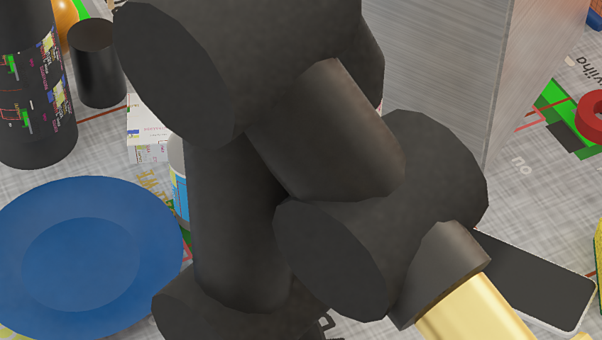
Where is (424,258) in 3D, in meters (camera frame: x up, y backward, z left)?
(-0.057, -0.744, -0.079)

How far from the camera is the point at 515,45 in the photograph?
1.040 meters

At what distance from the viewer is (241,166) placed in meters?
0.736

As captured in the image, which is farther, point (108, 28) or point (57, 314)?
point (108, 28)

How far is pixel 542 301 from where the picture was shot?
103.5cm

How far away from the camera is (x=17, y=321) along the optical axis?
101.3 cm

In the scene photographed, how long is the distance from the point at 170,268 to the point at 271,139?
14.76 inches

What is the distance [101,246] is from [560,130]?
0.475m

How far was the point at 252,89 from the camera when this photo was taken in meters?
0.652

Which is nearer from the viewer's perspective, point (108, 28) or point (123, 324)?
point (123, 324)

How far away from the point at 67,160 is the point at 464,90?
399mm

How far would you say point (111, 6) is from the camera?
130.5 centimetres

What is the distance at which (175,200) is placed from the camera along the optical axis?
1078mm

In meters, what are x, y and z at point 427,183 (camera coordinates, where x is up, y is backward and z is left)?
(-0.009, -0.754, -0.082)

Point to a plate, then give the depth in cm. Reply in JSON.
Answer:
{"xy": [84, 257], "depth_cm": 107.2}

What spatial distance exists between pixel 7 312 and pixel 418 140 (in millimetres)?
443

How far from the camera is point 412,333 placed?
3.354ft

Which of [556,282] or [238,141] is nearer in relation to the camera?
[238,141]
